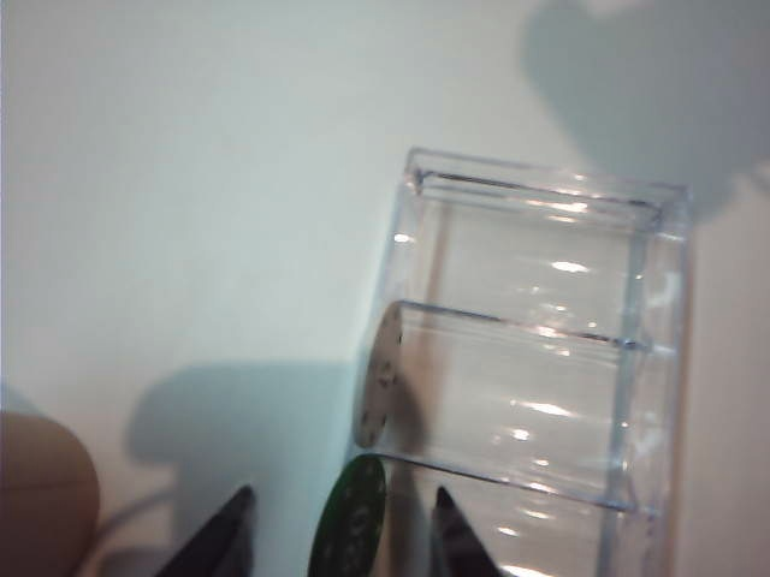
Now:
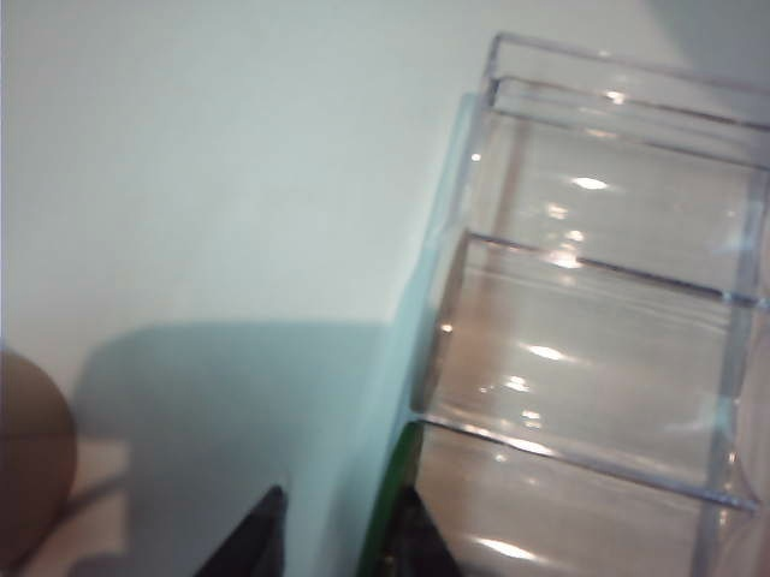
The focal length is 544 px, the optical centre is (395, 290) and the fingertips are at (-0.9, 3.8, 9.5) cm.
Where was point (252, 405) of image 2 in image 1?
[238, 442]
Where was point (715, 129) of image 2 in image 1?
[600, 206]
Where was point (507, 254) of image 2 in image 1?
[438, 313]
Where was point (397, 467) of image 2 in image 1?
[343, 490]
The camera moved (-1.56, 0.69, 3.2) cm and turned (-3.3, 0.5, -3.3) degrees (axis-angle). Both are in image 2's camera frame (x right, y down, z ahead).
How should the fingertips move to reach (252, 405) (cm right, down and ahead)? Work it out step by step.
In image 1: (238, 442)
Lens distortion: small
Without the rotation = (238, 442) rotated by (3.3, -0.5, 3.3) degrees = (228, 400)
Parallax in x = 228 - 252 = -24 px
Pixels from centre = 228 - 395 = -167 px
Depth = (focal length * move right - pixels from centre * move ahead) / parallax = (544 * (-1.56) - (-167) * 3.2) / (-24) = (-848.64 - (-534.4)) / (-24) = -314.24 / (-24) = 13.1 cm
Right of the camera = (x - centre x) * depth / focal length = (252 - 395) * 13.1 / 544 = -3.4 cm
Down from the camera = (y - centre y) * depth / focal length = (405 - 290) * 13.1 / 544 = 2.8 cm
Offset = (right, down, depth) - fingertips = (-3.4, 2.8, 13.1) - (-0.9, 3.8, 9.5) = (-2.5, -1.0, 3.6) cm
Between the fingers? no
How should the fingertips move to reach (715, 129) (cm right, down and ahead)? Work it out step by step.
In image 1: (600, 206)
Lens distortion: small
Without the rotation = (600, 206) rotated by (3.3, -0.5, 3.3) degrees = (602, 186)
Parallax in x = 602 - 715 = -113 px
Pixels from centre = 602 - 395 = 207 px
Depth = (focal length * move right - pixels from centre * move ahead) / parallax = (544 * (-1.56) - 207 * 3.2) / (-113) = (-848.64 - 662.4) / (-113) = -1511.04 / (-113) = 13.4 cm
Right of the camera = (x - centre x) * depth / focal length = (715 - 395) * 13.4 / 544 = 7.9 cm
Down from the camera = (y - centre y) * depth / focal length = (129 - 290) * 13.4 / 544 = -4.0 cm
Offset = (right, down, depth) - fingertips = (7.9, -4.0, 13.4) - (-0.9, 3.8, 9.5) = (8.8, -7.8, 3.9) cm
Between the fingers? no
